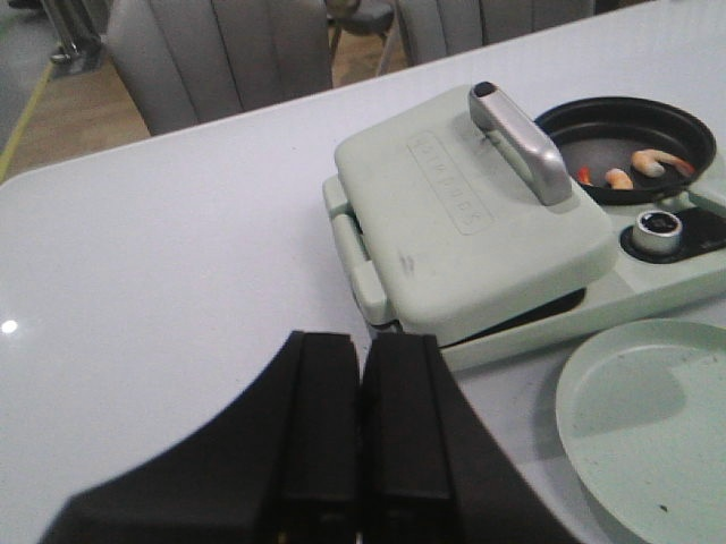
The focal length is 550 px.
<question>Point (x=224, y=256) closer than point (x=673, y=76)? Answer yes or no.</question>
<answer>Yes</answer>
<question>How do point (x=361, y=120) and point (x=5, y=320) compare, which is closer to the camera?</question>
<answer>Point (x=5, y=320)</answer>
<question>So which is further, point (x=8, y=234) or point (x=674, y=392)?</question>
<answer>Point (x=8, y=234)</answer>
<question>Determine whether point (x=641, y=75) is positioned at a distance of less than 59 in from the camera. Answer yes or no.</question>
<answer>Yes</answer>
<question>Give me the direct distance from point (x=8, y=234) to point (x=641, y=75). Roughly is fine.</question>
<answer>34 in</answer>
